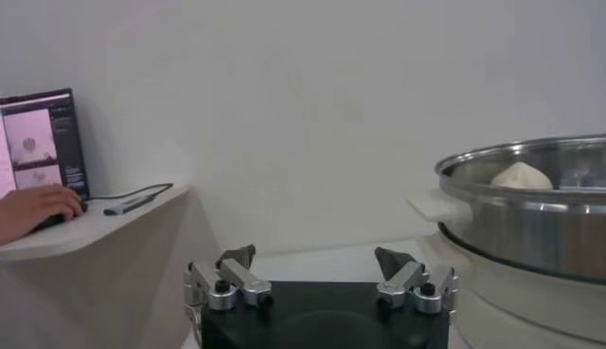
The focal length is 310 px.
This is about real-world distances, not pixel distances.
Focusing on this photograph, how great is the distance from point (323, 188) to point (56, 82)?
0.679 m

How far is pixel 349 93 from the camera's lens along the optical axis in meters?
0.679

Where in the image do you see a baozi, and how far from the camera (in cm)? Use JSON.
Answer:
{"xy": [521, 174], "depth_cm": 41.1}

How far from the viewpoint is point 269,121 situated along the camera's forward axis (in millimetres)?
703

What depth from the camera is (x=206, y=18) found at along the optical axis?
681mm

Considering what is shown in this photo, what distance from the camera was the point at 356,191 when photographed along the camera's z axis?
712mm

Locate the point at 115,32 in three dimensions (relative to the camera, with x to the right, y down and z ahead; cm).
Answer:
(-43.1, -32.4, 70.2)

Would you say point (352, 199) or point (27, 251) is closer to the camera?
point (27, 251)

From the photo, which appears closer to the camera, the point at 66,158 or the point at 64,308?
the point at 66,158

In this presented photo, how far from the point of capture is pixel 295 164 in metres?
0.714

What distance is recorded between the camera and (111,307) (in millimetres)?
841

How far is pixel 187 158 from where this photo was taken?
73.5 cm

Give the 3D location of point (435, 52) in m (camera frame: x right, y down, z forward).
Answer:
(0.274, -0.258, 0.650)

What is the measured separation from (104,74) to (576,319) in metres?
0.901

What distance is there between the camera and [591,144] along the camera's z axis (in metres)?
0.422

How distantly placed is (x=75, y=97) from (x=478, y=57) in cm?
91.4

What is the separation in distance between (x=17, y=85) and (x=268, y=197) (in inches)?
25.98
